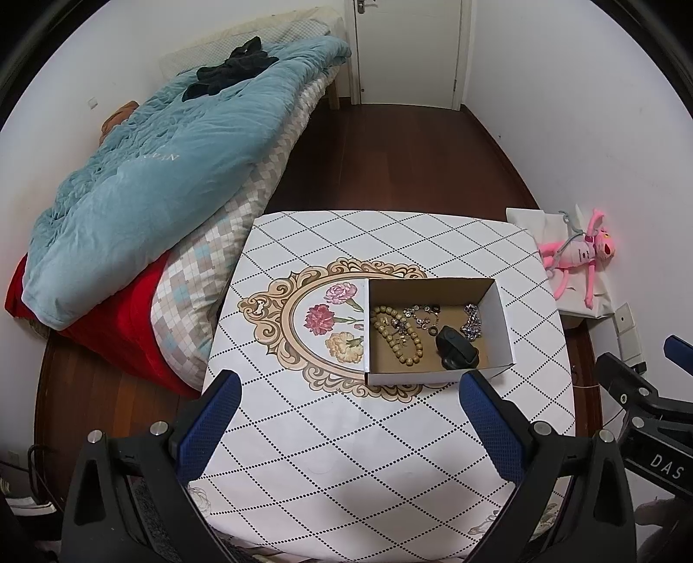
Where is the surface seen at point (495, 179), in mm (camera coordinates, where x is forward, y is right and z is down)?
(1253, 842, -657)

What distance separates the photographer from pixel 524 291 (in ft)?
1.266

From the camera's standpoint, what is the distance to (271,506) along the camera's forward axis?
0.251 meters

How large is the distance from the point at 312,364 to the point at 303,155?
4.650 ft

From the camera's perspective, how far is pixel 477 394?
0.288ft

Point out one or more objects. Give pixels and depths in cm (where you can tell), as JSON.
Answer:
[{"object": "silver chain", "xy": [471, 321]}, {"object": "teal duvet", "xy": [151, 173], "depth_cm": 35.7}, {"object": "tan bead bracelet", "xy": [396, 335]}, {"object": "black band", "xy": [455, 348]}, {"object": "table", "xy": [346, 433], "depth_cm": 30.3}, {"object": "thin charm chain", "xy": [418, 312]}]

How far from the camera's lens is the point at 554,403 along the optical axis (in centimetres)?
28.6

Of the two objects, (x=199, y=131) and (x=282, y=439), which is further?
(x=199, y=131)

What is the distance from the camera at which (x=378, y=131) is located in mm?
1544

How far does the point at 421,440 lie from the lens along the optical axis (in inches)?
11.44

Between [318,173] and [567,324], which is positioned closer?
[567,324]

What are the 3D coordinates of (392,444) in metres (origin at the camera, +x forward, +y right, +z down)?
(0.292, 0.055, 0.188)

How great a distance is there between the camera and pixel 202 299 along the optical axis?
423 mm

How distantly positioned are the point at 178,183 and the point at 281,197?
0.873 m

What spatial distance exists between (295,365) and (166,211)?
347 millimetres

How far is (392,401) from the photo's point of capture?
320 millimetres

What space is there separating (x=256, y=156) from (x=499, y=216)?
3.625 feet

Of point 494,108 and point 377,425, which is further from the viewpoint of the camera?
point 494,108
